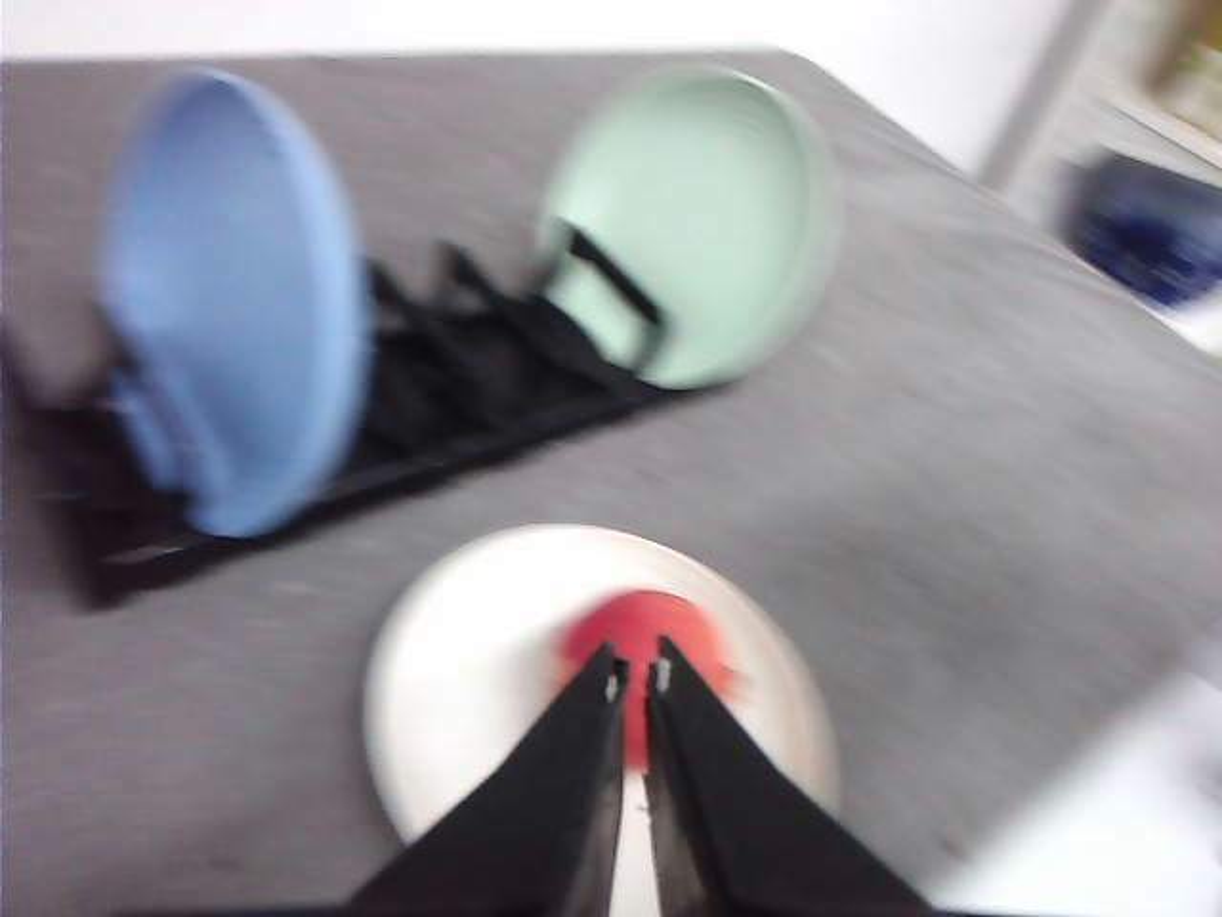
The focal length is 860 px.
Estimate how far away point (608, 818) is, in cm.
9.5
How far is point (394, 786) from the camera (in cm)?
34.9
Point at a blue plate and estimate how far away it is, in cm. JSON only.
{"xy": [231, 253], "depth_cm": 41.9}
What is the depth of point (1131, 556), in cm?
60.2
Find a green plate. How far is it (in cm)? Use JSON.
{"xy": [697, 180], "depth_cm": 57.9}
